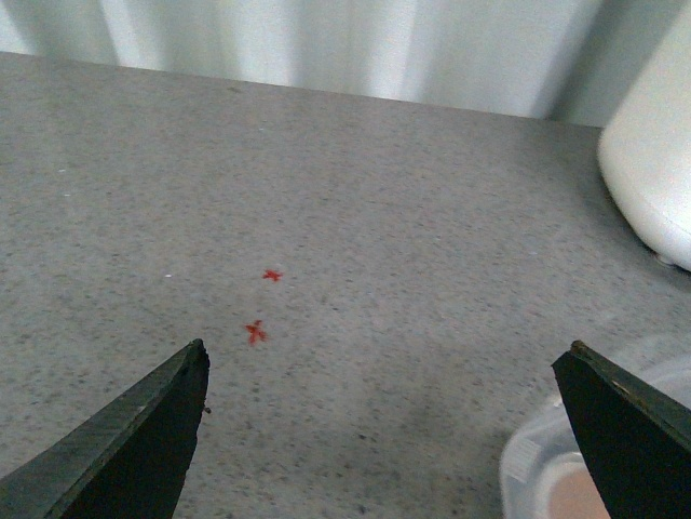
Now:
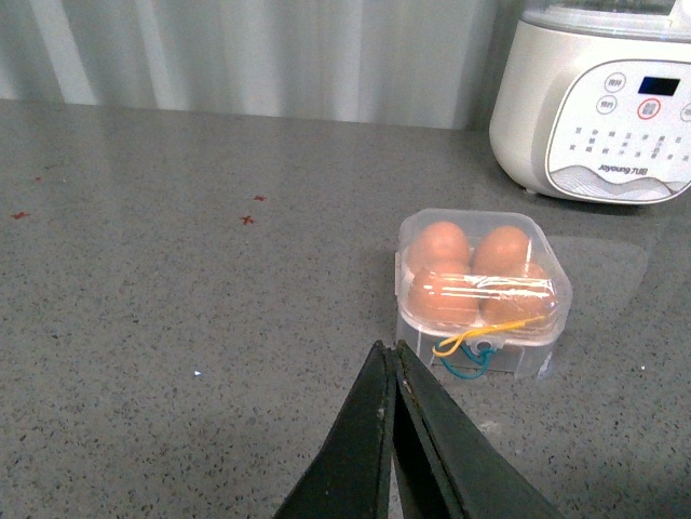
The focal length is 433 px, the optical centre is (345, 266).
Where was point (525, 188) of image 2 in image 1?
[657, 254]
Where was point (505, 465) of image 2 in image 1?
on the gripper
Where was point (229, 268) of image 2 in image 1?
[232, 468]
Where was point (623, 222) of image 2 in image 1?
out of view
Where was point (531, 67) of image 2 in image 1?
out of view
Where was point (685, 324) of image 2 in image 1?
out of view
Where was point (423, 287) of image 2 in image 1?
out of view
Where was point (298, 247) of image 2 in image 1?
[343, 402]
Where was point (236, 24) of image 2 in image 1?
out of view
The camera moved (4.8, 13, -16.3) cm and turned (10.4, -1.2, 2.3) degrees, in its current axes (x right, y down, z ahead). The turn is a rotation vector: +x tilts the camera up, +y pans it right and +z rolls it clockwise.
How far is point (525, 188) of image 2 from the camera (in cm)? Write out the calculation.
Same point in image 1: (657, 254)
Lens distortion: small
With the camera's turn undone = (657, 254) rotated by (-10.4, 1.2, -2.3) degrees = (675, 320)
Parallax in x = 675 − 525 = 150 px
Pixels from centre = 675 − 345 = 330 px
Depth = (focal length × move right − pixels from centre × move ahead) / parallax = (433 × 4.8 − 330 × (-16.3)) / 150 = (2078.4 − (-5379)) / 150 = 7457.4 / 150 = 49.7 cm
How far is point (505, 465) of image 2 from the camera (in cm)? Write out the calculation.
Same point in image 1: it moves with the camera, so can't triangulate
Depth ≈ 6.4 cm
